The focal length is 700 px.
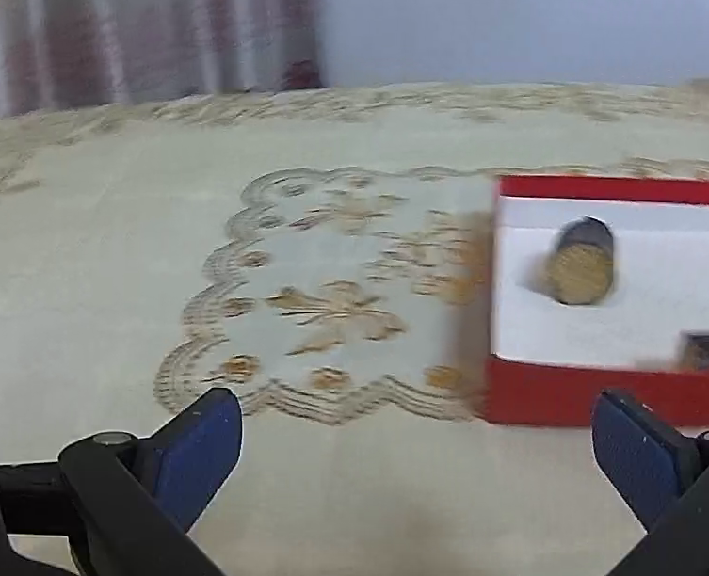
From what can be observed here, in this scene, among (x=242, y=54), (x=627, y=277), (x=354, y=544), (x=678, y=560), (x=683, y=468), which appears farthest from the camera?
(x=242, y=54)

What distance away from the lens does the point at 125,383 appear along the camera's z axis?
32.3cm

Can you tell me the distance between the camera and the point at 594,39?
116.4 centimetres

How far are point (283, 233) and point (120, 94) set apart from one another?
0.695 m

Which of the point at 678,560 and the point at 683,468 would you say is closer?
the point at 678,560

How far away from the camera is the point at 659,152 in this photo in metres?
0.529

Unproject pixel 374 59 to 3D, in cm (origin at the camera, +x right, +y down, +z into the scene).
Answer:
(3.6, -46.1, 137.9)

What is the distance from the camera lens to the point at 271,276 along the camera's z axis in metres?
0.400

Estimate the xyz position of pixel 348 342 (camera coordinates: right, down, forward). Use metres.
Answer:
(-0.003, 0.026, 0.340)

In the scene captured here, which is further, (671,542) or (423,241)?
(423,241)

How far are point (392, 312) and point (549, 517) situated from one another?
0.149 m

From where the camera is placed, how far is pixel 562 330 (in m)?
0.334

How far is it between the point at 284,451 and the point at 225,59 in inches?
44.13

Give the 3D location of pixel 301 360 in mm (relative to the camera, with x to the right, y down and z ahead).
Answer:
(-25, 34, 332)

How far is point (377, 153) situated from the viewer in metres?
0.552

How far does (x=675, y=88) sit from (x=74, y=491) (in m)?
0.763

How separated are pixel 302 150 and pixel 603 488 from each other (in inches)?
15.75

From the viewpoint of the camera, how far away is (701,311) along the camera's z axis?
1.098ft

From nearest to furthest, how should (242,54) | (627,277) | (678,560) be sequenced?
(678,560)
(627,277)
(242,54)

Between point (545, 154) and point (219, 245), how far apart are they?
0.266 metres

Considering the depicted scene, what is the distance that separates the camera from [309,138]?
1.950ft

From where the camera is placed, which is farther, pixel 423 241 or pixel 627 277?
pixel 423 241

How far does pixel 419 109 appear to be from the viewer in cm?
63.7
